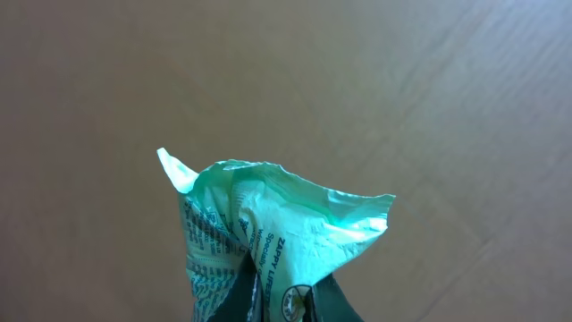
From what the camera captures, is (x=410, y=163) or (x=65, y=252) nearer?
(x=410, y=163)

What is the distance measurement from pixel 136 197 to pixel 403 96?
0.978 ft

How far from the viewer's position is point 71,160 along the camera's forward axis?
0.34 metres

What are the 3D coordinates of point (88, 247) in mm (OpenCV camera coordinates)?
(-220, 99, 323)

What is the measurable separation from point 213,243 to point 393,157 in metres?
0.22

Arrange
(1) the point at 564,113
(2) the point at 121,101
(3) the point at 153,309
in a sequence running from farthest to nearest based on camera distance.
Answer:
1. (2) the point at 121,101
2. (3) the point at 153,309
3. (1) the point at 564,113

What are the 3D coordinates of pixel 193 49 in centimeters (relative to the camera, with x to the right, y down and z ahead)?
(-10.0, -12.2, 32.1)

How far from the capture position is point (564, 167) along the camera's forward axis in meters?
0.25

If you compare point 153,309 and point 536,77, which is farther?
point 153,309

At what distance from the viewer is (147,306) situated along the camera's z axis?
30.7 cm

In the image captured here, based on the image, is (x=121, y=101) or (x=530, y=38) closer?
(x=530, y=38)

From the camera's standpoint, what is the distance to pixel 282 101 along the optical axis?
0.979 ft

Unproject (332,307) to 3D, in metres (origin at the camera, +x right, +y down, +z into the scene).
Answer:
(0.010, 0.030, 0.059)

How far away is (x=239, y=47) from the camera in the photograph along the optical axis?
310 mm

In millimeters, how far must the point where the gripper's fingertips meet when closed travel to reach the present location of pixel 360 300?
215

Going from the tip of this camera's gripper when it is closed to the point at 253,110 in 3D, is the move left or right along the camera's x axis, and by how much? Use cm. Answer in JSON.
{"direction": "left", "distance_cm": 3.1}

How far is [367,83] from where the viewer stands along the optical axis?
0.28 meters

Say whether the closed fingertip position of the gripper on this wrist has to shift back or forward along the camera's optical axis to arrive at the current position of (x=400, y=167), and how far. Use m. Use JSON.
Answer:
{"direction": "forward", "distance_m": 0.176}

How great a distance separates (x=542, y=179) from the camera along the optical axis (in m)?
0.25

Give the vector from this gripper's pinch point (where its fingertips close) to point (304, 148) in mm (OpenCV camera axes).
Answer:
(21, -46, 197)

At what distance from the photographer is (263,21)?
30.7cm

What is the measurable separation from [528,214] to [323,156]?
18.5 centimetres

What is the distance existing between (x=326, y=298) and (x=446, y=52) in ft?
0.92

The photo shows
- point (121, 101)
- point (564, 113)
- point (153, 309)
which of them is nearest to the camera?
point (564, 113)

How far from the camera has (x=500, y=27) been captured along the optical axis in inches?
10.22

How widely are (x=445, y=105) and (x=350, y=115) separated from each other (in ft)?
0.28

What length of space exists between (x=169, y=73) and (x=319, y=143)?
0.610 feet
